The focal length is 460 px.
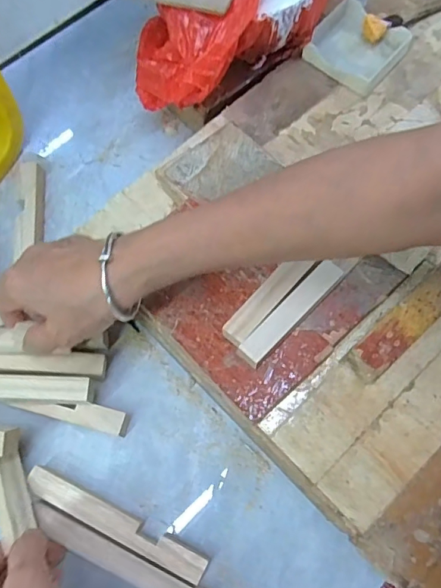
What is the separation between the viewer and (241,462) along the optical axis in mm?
356

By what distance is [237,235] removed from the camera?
0.272 m

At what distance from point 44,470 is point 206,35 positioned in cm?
35.6

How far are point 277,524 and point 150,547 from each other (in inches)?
3.84

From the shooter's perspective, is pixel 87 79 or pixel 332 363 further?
pixel 87 79

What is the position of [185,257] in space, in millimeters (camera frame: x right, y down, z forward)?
(-19, -18, 277)

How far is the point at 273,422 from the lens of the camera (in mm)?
327

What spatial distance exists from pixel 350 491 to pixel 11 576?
22.0 cm

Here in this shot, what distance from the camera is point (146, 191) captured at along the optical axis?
0.410 metres

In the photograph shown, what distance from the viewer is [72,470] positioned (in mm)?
358

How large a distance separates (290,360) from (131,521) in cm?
16.9

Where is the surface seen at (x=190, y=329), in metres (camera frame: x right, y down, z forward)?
(-0.021, 0.029, 0.341)

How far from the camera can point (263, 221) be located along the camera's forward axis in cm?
26.7

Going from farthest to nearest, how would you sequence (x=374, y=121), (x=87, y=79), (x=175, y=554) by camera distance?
(x=87, y=79) → (x=374, y=121) → (x=175, y=554)

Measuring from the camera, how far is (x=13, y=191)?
459mm

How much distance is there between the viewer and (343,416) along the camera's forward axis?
0.328m

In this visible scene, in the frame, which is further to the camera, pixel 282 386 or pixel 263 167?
pixel 263 167

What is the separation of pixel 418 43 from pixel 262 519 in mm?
460

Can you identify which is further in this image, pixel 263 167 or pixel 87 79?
pixel 87 79

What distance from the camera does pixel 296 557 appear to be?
32.5 centimetres

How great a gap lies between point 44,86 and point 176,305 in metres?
0.314

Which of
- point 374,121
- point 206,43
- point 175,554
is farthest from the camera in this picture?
point 374,121

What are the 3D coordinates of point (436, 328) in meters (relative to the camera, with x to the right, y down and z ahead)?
(0.171, 0.029, 0.353)
